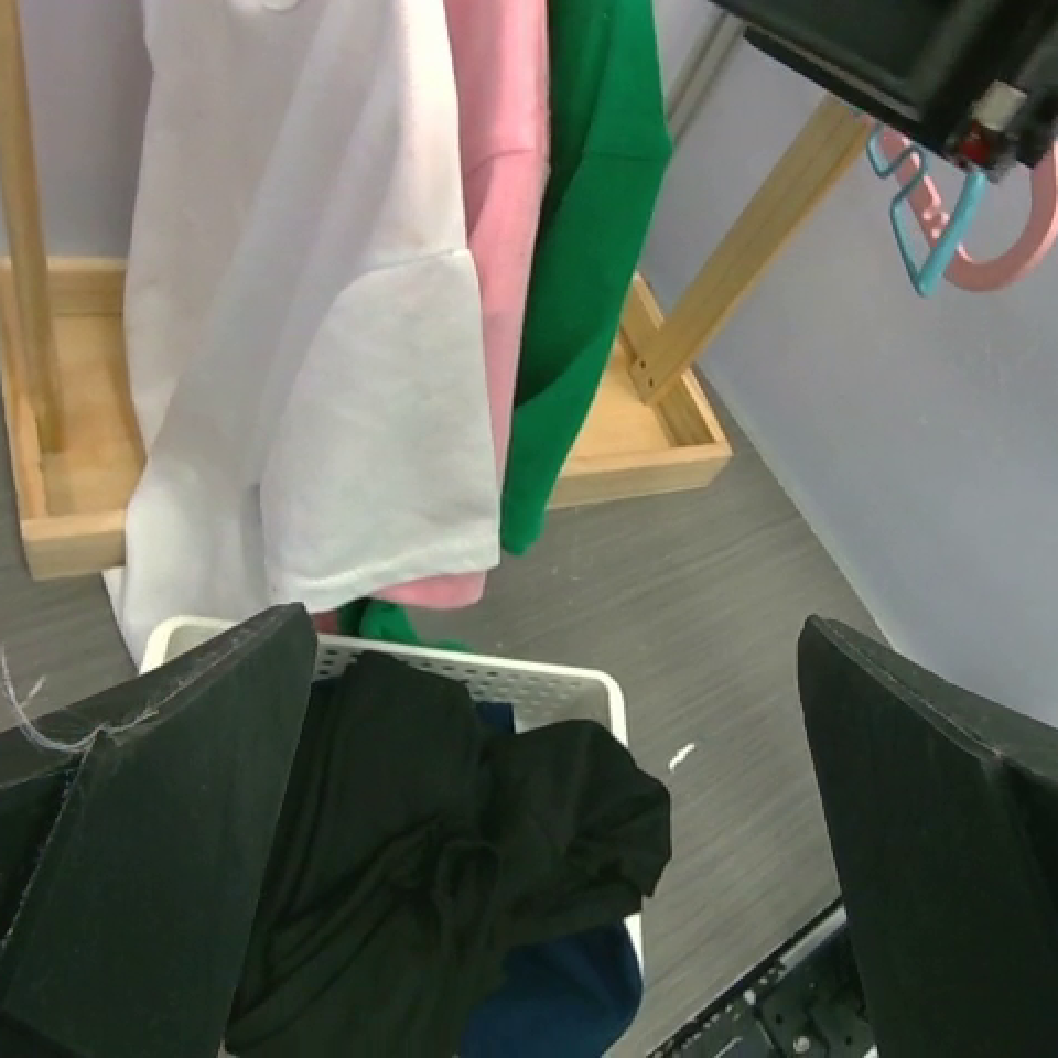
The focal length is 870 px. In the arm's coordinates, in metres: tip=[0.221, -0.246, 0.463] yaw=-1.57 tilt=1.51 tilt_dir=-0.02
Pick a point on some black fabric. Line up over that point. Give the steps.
Black fabric: pixel (446, 843)
Going straight down, the gripper lands at: (301, 938)
Error right in the picture: about 0.064 m
Error up in the picture: about 0.052 m
Picture right, in the arm's axes = (cos(yaw), sin(yaw)) = (cos(-1.57), sin(-1.57)) = (0.001, -1.000)
Picture up, in the arm's axes = (-sin(yaw), cos(yaw)) = (1.000, 0.001)
Move = error right * picture right + error up * picture up = 0.064 * (0.001, -1.000) + 0.052 * (1.000, 0.001) = (0.052, -0.064) m
Target = tip + move = (0.221, -0.246) + (0.052, -0.064) = (0.273, -0.310) m
Length of the move = sqrt(0.052^2 + (-0.064)^2) = 0.082 m
Lined up already (within 0.02 m)? 0.082 >= 0.02, so no
